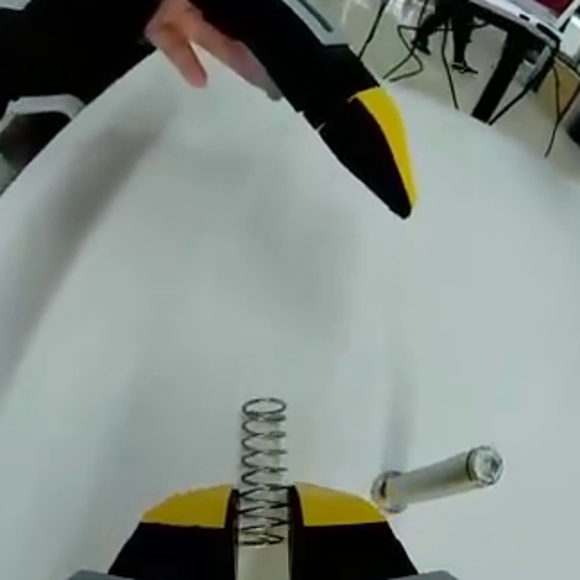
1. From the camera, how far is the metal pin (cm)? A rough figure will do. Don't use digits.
Nine centimetres.
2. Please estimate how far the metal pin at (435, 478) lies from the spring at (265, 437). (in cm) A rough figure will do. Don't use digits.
Six centimetres.
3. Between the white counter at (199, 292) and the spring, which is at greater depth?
The white counter.
